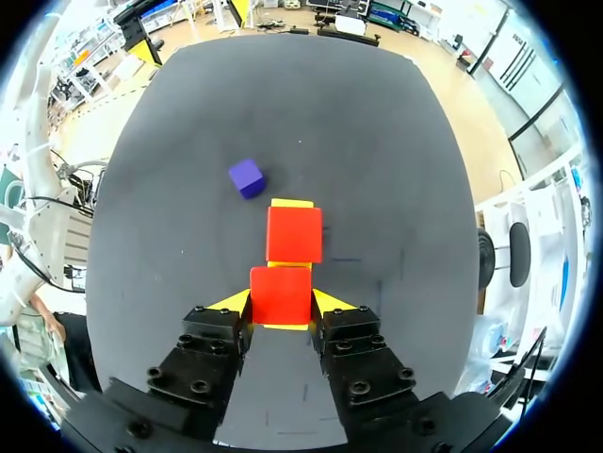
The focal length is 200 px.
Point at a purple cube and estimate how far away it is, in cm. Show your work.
Pixel: (246, 175)
Edges: (238, 163), (258, 195)
Size in pixels = √((258 - 238)² + (195 - 163)²) = 38 px
Actual size ≈ 4.3 cm
Depth = focal length · actual size / size in pixels = 200 · 4.3 / 38 = 22.6 cm
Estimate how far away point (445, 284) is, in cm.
20.8
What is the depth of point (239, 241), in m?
0.223
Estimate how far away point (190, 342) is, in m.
0.062
